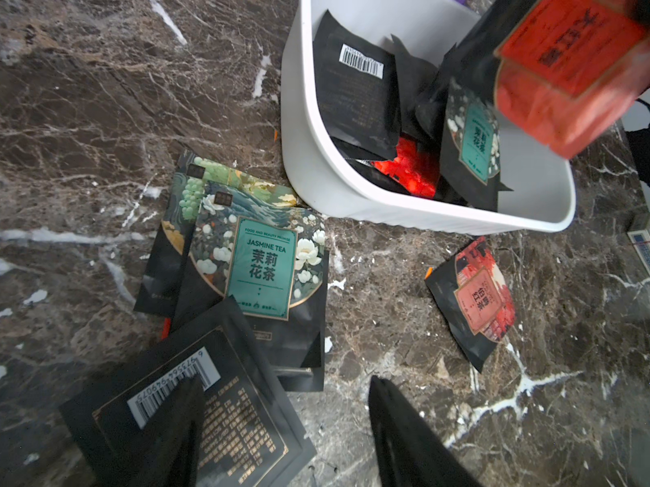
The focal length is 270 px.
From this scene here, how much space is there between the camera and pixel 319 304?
0.167 meters

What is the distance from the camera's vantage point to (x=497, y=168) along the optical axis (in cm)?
24.0

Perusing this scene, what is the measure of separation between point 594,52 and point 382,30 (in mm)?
133

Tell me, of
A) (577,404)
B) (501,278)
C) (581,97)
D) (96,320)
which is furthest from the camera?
(577,404)

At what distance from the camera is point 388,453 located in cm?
8.6

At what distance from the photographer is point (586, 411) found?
0.308 meters

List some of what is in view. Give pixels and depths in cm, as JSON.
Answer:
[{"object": "jasmine tea sachet", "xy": [262, 269], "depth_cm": 15.0}, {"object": "black barcode sachet", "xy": [243, 425], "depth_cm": 12.9}]

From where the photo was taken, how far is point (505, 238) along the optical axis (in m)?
0.306

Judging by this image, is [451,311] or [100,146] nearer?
[100,146]

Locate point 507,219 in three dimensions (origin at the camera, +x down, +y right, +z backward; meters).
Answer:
(-0.014, 0.113, -0.188)

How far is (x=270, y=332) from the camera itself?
0.146 meters

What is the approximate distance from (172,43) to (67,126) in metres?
0.083

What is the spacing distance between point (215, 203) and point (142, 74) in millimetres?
90

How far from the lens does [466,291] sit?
251 millimetres

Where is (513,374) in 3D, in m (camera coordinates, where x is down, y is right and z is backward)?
(0.108, 0.164, -0.267)

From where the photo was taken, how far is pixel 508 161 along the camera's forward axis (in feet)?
0.892

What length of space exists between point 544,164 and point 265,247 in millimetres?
253

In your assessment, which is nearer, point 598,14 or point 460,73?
point 598,14
